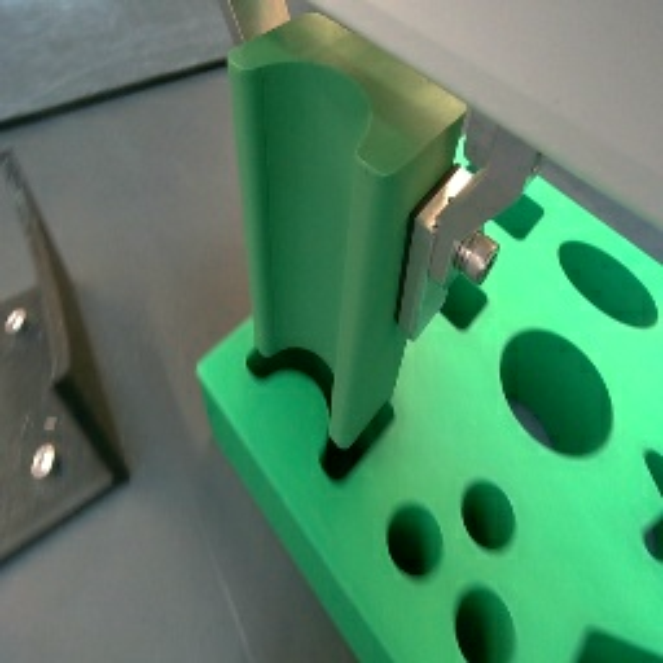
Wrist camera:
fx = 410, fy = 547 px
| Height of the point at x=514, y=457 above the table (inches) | 2 |
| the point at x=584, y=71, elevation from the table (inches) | 7 |
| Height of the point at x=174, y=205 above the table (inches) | 0 |
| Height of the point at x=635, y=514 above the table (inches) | 2 |
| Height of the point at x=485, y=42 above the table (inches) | 7 |
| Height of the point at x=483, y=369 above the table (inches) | 2 |
